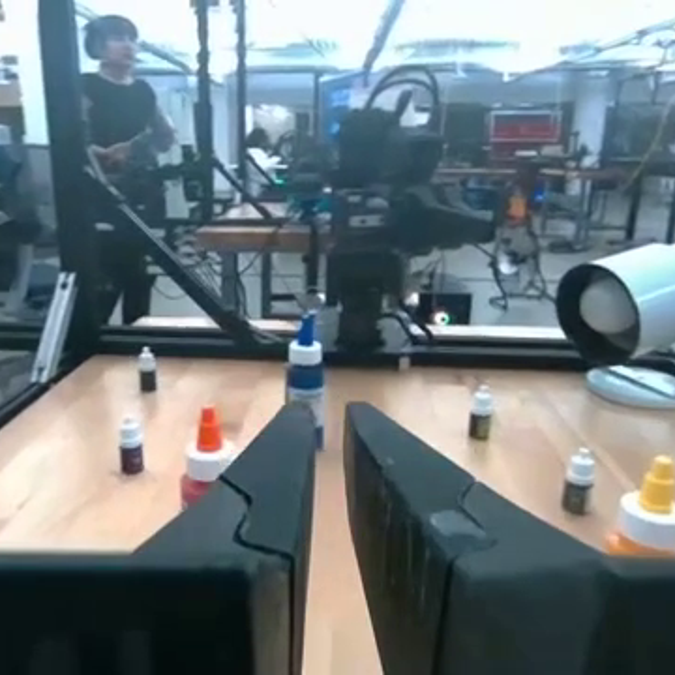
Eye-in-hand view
From the camera's view, would pushing the orange-capped bottle at x=653, y=518 on its right side make it slide toward the blue bottle at x=306, y=372?
yes
If the arm carries something sideways from the blue bottle at x=306, y=372 to the orange-capped bottle at x=653, y=518, which direction does it move across the picture, right or left?
right
If you set aside whichever of the orange-capped bottle at x=653, y=518 and the white cap at x=582, y=465 is farther from the camera, is the orange-capped bottle at x=653, y=518 what remains?
yes
If someone looks at this photo as it is, which side, right or left, should they search for the white cap at x=582, y=465?
right
